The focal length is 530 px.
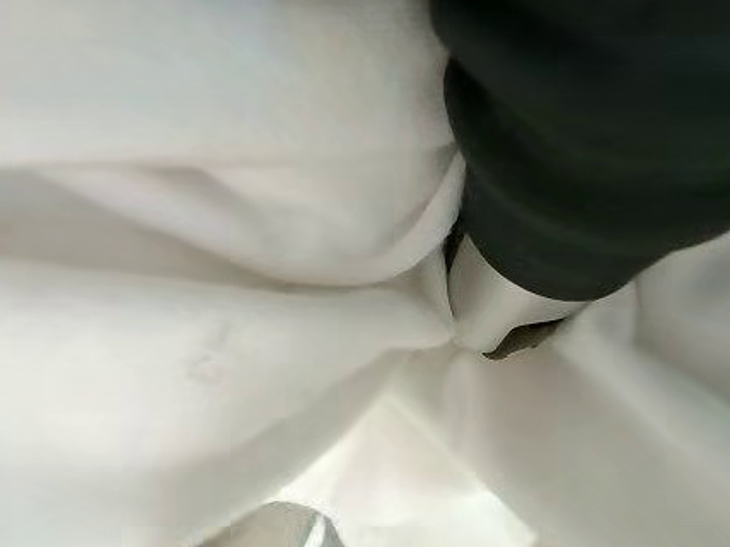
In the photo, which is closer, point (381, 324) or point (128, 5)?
point (128, 5)

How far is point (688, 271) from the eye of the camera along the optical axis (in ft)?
0.26

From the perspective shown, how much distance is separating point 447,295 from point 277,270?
0.03 m

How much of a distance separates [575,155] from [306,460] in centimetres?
6.6

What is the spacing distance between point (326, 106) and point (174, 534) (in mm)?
74

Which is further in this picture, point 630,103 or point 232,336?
point 232,336

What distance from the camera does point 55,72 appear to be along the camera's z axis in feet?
0.20

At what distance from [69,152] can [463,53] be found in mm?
50

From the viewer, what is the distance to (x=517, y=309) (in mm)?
86

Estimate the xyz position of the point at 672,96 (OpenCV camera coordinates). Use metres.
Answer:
(0.031, -0.018, 0.054)

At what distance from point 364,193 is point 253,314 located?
0.02 meters

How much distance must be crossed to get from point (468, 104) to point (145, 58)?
0.129 ft

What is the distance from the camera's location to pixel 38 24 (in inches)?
2.33

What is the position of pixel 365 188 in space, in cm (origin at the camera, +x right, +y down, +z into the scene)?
(0.0, -1.1, 7.2)

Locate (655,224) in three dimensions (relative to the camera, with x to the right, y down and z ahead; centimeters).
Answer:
(3.6, -0.6, 6.6)

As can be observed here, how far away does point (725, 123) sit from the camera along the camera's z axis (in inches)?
2.13

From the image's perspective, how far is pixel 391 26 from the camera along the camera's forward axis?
0.07 meters

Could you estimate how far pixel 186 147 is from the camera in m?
0.07

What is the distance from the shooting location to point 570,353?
0.289ft

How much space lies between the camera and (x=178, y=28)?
0.200 ft
